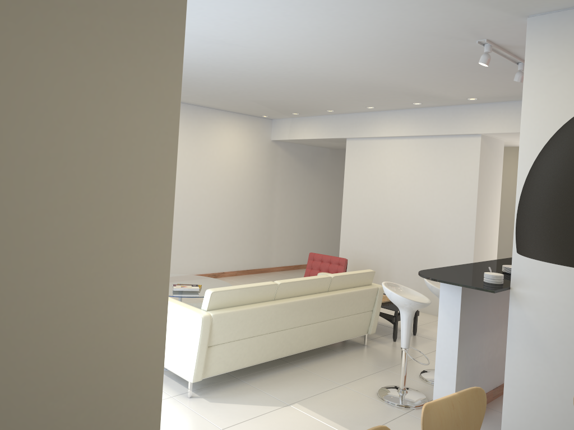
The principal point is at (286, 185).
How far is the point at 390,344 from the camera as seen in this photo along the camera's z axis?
604cm

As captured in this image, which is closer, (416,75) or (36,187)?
(36,187)

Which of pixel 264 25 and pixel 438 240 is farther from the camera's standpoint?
pixel 438 240

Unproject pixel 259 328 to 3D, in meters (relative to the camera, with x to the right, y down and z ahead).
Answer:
(-0.25, 1.32, 4.56)

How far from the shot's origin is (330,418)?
3986mm

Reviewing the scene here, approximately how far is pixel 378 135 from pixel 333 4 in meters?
4.91

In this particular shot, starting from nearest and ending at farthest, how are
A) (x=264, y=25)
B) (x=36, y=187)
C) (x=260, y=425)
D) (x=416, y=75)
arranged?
(x=36, y=187), (x=260, y=425), (x=264, y=25), (x=416, y=75)

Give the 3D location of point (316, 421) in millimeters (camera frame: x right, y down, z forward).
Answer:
(232, 1864, 3912)

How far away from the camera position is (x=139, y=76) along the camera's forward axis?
1.94 m

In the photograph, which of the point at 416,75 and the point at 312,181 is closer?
the point at 416,75

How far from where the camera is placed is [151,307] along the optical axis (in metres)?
2.02

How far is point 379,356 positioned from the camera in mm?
5538

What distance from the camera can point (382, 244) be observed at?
831 centimetres

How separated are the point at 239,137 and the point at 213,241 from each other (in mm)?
2078

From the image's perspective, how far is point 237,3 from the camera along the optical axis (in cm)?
373

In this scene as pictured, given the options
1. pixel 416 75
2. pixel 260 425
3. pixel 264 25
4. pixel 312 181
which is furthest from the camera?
pixel 312 181

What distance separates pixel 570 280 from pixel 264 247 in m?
7.37

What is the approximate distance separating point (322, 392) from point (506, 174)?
24.6 feet

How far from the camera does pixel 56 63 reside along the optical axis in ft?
5.67

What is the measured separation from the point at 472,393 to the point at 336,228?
9.39 metres

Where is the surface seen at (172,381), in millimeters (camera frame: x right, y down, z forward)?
(-1038, 1784, 4516)

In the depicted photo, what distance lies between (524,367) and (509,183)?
7434 millimetres

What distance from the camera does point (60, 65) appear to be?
1.74 meters
